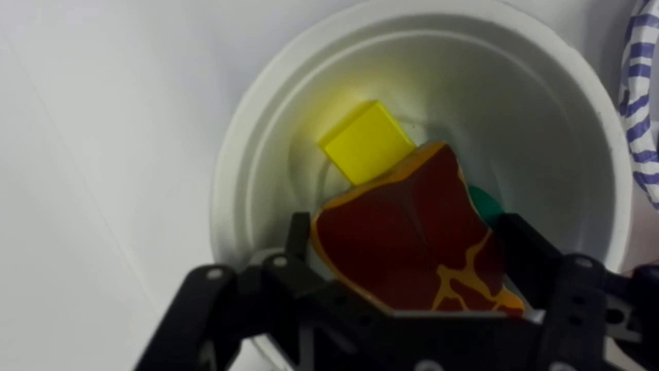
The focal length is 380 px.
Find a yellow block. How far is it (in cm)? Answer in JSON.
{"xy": [367, 143], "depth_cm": 16.8}
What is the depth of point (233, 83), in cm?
18.3
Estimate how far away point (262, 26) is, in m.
0.18
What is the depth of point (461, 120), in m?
0.18
